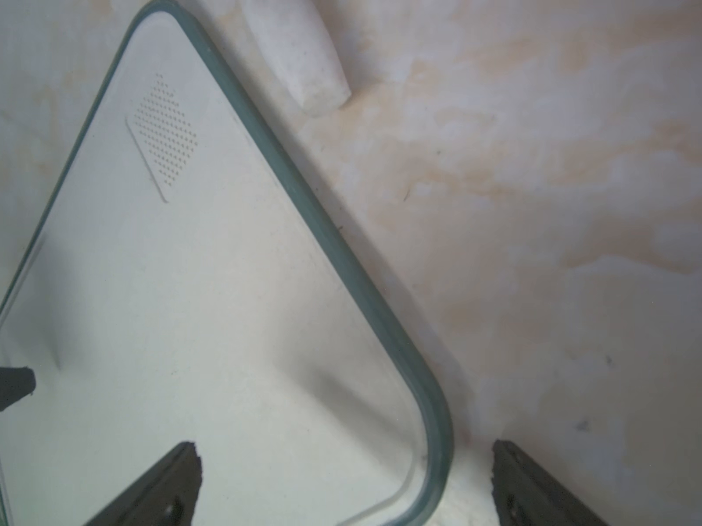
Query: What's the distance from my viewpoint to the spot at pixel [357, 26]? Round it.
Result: 12cm
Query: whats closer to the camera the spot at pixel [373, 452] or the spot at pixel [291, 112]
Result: the spot at pixel [373, 452]
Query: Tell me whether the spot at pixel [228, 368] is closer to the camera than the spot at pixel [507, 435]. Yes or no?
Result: no
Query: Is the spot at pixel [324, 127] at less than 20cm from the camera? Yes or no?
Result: yes
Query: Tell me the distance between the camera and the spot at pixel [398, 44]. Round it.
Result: 11cm
